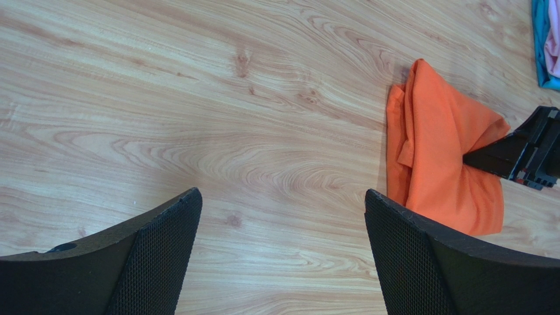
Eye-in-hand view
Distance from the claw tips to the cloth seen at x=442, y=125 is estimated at 0.33 m.
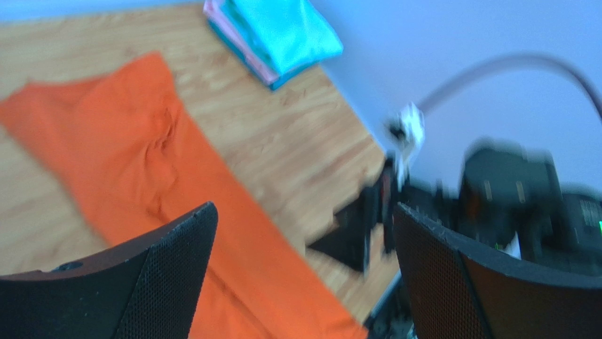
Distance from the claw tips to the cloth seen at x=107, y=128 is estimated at 0.41 m.
